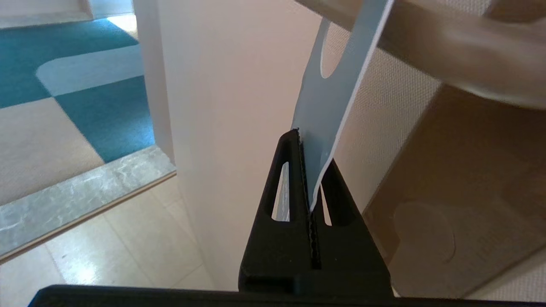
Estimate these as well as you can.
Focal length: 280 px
I want to know how far the spot at (189, 244) is from the camera.
42.2 in.
Please identify which of the spot at (54, 174) and the spot at (371, 79) is nearest the camera.
The spot at (371, 79).
Which is at a greater distance from the camera, the spot at (57, 258) or the spot at (58, 131)?
The spot at (58, 131).
does the camera sit more than 30 in from the spot at (154, 175)
Yes.
